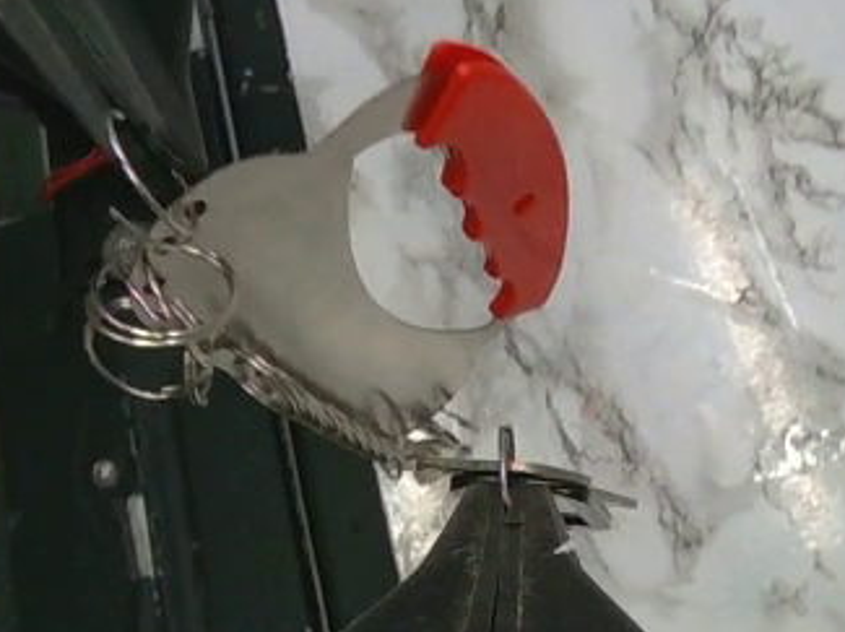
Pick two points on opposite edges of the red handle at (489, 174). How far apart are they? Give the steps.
Actual size: about 2.5 cm
Edge pixels: (452, 192), (558, 142)
Size in pixels = sqrt((558 - 452)^2 + (192 - 142)^2) = 117 px
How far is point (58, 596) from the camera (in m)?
0.421
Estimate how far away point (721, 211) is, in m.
0.424
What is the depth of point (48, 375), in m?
0.451
